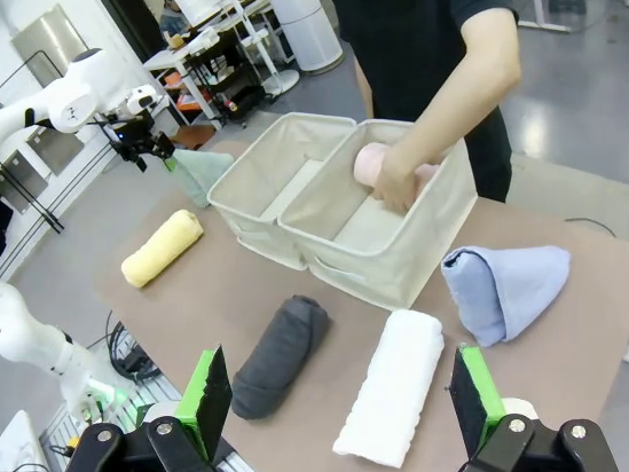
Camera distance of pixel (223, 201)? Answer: around 0.9 m
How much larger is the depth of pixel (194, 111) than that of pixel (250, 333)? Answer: around 2.9 m
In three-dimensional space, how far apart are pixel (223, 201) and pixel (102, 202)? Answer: around 3.2 m
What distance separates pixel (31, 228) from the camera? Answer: around 3.6 m
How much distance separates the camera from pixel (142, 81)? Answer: around 4.1 m
